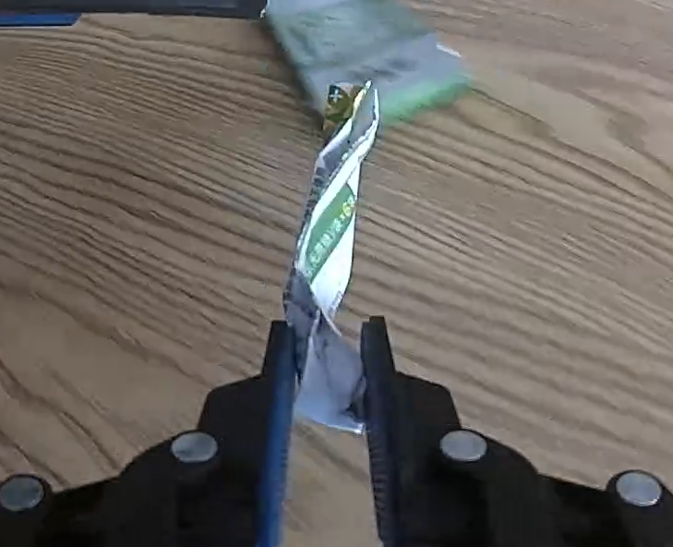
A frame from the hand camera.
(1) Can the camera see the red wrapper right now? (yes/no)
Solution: no
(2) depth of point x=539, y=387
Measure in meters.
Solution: ~0.159m
